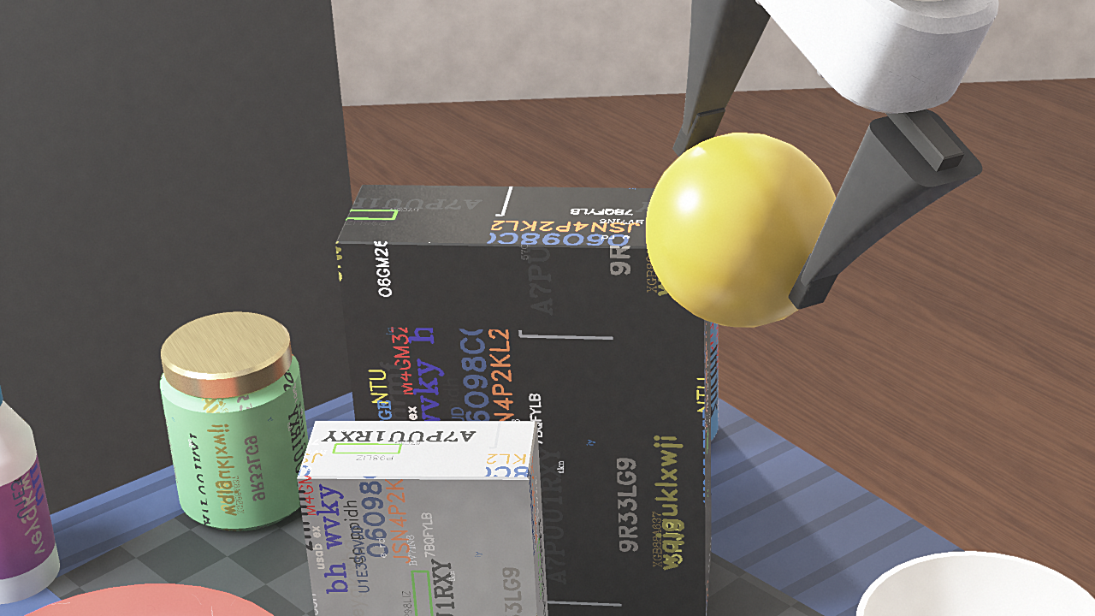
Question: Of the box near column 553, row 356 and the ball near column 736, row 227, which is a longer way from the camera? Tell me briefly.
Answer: The box, I'd say.

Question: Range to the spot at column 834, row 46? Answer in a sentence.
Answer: That's 22.6 inches.

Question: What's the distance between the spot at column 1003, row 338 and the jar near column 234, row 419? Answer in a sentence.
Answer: The distance is about 84.5 inches.

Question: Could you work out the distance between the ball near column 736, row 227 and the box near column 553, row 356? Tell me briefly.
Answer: About 9.6 inches apart.

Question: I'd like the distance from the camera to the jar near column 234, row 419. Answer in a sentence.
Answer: That's 38.6 inches.

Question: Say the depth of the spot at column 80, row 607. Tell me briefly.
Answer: About 37.2 inches.

